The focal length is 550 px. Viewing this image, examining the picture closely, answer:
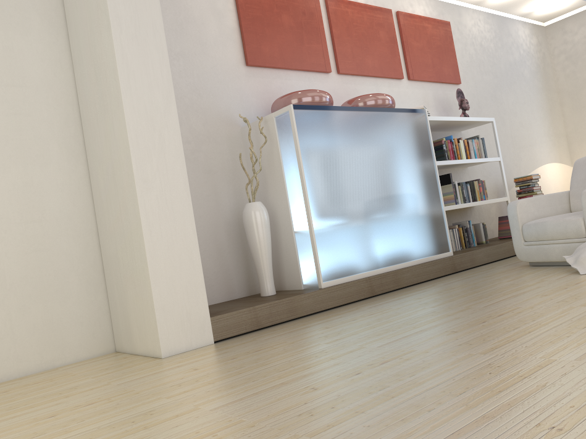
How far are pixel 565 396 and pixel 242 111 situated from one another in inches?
143

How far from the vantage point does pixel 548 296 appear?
3127 millimetres

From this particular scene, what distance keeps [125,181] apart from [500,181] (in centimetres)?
529

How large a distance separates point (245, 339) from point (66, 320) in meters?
1.20

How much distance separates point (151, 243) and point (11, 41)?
1693mm

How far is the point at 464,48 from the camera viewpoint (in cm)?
699

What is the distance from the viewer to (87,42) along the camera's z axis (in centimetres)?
354

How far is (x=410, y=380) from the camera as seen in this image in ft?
6.37

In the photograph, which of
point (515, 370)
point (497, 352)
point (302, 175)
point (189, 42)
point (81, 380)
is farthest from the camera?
point (189, 42)

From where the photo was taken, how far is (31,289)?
345cm

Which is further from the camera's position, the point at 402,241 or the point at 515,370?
the point at 402,241

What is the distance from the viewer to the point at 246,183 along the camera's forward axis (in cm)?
458

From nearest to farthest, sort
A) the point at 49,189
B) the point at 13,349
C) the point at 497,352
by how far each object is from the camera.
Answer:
the point at 497,352, the point at 13,349, the point at 49,189

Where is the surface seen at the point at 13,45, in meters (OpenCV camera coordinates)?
(-1.84, -1.14, 3.57)

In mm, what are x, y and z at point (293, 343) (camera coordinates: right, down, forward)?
(3, 673, 2987)

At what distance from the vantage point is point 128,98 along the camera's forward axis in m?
3.25

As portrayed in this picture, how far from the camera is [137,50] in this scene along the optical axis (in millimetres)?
3327

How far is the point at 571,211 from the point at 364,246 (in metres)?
1.97

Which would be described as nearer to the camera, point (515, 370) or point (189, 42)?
point (515, 370)

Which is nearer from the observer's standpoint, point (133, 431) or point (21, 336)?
point (133, 431)

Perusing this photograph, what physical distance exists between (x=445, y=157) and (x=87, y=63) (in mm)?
3636

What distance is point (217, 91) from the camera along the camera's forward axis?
14.8 feet

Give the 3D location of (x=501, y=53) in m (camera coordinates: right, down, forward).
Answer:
(2.88, -2.30, 7.56)
